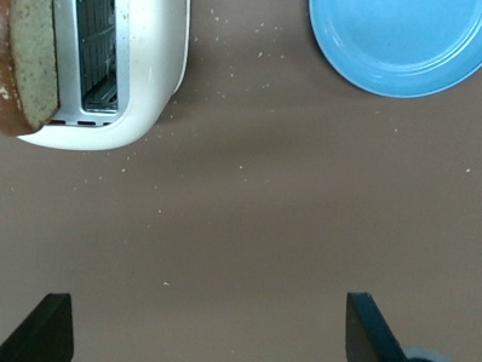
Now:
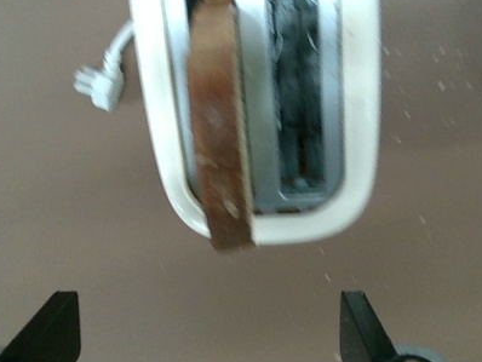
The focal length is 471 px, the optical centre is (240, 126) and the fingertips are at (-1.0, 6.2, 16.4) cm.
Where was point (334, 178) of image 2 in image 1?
[124, 100]
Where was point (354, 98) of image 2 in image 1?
[137, 35]
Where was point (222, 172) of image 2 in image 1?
out of view
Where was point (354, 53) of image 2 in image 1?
out of view
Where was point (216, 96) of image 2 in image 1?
out of view
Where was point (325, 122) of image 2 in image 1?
[118, 55]
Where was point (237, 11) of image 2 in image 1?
out of view
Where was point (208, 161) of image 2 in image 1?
out of view
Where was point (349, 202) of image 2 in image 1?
[134, 120]
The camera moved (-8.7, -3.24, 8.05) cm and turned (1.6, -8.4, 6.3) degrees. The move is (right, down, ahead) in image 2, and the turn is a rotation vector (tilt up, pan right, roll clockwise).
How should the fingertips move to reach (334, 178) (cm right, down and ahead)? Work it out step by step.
Match in image 1: (124, 100)
Lens distortion: small
Without the rotation = (124, 100) rotated by (-1.6, 8.4, -6.3) degrees = (194, 122)
Shift in x = 194 - 334 = -140 px
Pixels from centre = 194 - 240 = -46 px
Depth = (focal length * move right - pixels from centre * move ahead) / shift = (471 * (-8.7) - (-46) * 8.05) / (-140) = (-4097.7 - (-370.3)) / (-140) = -3727.4 / (-140) = 26.6 cm
Right of the camera = (x - centre x) * depth / focal length = (334 - 240) * 26.6 / 471 = 5.3 cm
Down from the camera = (y - centre y) * depth / focal length = (178 - 126) * 26.6 / 471 = 2.9 cm
Offset = (right, down, depth) - fingertips = (5.3, 2.9, 26.6) - (-1.0, 6.2, 16.4) = (6.3, -3.3, 10.2) cm
Between the fingers? no
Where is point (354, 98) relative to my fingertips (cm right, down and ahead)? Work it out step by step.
Match in image 1: (137, 35)
Lens distortion: small
Without the rotation = (137, 35) rotated by (-1.6, 8.4, -6.3) degrees = (199, 58)
Shift in x = 199 - 354 = -155 px
Pixels from centre = 199 - 240 = -41 px
Depth = (focal length * move right - pixels from centre * move ahead) / shift = (471 * (-8.7) - (-41) * 8.05) / (-155) = (-4097.7 - (-330.05)) / (-155) = -3767.65 / (-155) = 24.3 cm
Right of the camera = (x - centre x) * depth / focal length = (354 - 240) * 24.3 / 471 = 5.9 cm
Down from the camera = (y - centre y) * depth / focal length = (98 - 126) * 24.3 / 471 = -1.4 cm
Offset = (right, down, depth) - fingertips = (5.9, -1.4, 24.3) - (-1.0, 6.2, 16.4) = (6.9, -7.6, 7.9) cm
Between the fingers? no
